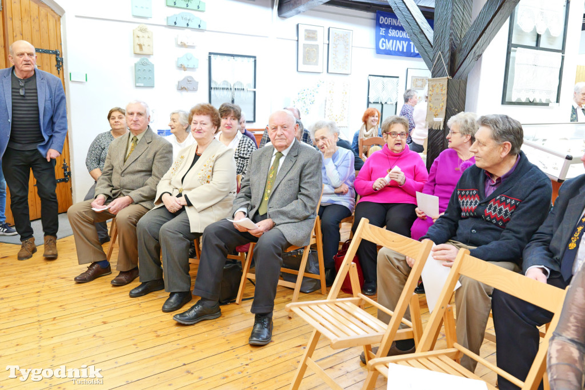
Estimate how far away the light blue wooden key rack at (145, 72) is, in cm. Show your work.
Edge pixels: (144, 57), (144, 87)
Real size ≈ 40.8 cm
Size in the image = 87 - 57 = 30 px
Focal length ≈ 450 px
Distance from the camera = focal length * real size / size in the image = 450 * 40.8 / 30 = 612.0 cm
